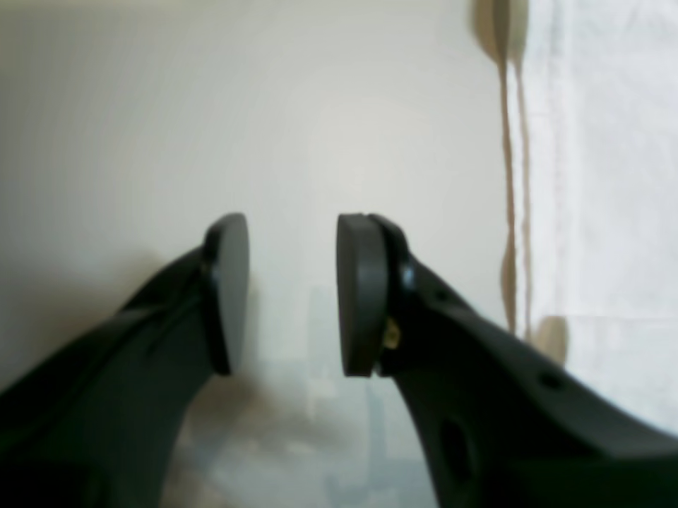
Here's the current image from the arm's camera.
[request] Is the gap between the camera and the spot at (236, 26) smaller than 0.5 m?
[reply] Yep.
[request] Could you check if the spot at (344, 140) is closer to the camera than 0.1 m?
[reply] Nope.
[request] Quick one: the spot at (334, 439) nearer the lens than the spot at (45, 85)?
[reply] Yep.
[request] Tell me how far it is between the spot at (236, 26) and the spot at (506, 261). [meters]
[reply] 0.199 m.
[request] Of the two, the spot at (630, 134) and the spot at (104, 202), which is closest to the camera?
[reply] The spot at (630, 134).
